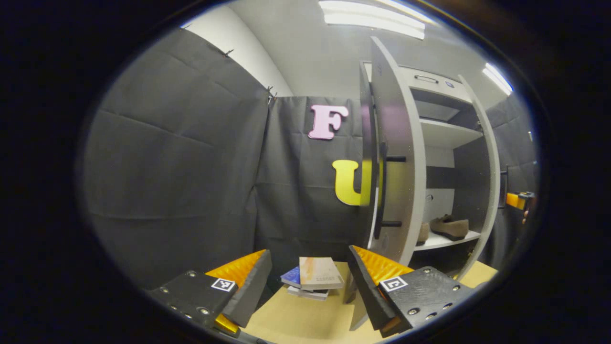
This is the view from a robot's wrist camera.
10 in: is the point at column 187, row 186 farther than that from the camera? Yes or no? Yes
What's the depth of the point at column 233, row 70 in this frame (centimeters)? 74.4 cm
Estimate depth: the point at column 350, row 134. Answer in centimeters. 107.4 cm
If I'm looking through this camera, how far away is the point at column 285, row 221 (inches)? 36.7 in
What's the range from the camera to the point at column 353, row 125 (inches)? 42.9 in
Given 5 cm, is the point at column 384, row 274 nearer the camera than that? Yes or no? No
